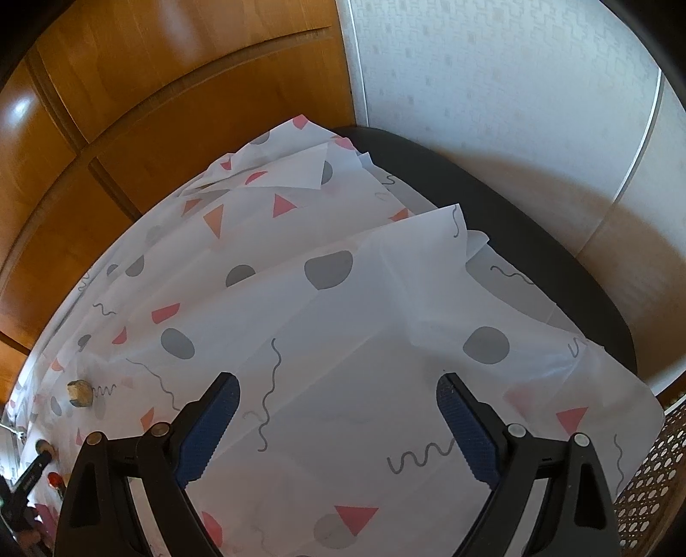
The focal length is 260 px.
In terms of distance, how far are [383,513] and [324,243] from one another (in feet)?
0.74

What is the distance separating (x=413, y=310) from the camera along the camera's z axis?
156 mm

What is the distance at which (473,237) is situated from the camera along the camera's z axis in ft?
0.69

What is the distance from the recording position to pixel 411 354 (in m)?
0.17

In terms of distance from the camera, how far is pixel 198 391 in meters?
0.19

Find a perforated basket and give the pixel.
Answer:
(648, 484)

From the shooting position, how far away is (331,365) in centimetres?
18.0

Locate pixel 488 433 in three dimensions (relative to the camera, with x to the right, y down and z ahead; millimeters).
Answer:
(47, 42, 65)

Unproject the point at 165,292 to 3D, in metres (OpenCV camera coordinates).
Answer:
(-0.178, -0.007, 0.232)

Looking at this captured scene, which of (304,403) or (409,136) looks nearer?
(304,403)

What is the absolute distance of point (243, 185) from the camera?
0.813ft

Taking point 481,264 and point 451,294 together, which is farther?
point 481,264

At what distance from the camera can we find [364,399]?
6.63 inches

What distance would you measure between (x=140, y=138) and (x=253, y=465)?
0.38 m

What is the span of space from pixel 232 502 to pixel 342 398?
0.12 meters

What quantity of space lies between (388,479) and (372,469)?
1.3cm

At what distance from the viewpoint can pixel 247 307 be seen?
17.0 centimetres

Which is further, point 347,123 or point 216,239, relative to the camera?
point 347,123
